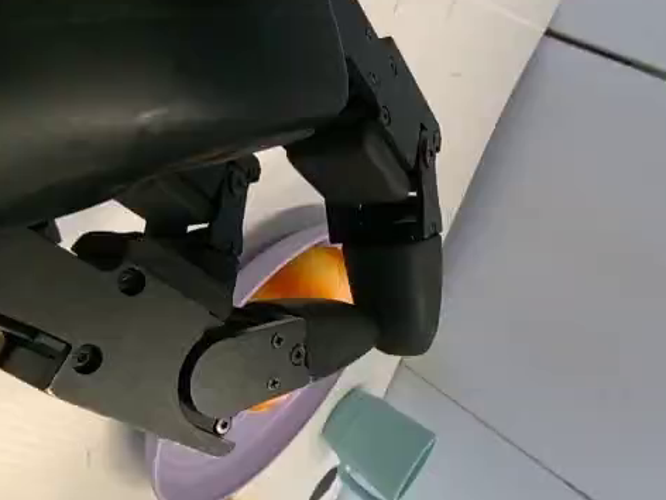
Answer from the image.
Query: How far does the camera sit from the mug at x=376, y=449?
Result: I'd say 51.2 cm.
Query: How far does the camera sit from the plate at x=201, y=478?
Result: I'd say 35.3 cm.
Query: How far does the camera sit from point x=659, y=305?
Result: I'd say 46.8 cm.
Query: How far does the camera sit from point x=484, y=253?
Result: I'd say 56.9 cm.
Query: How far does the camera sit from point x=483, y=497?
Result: I'd say 61.0 cm.
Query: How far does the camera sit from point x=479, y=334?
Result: I'd say 58.7 cm.
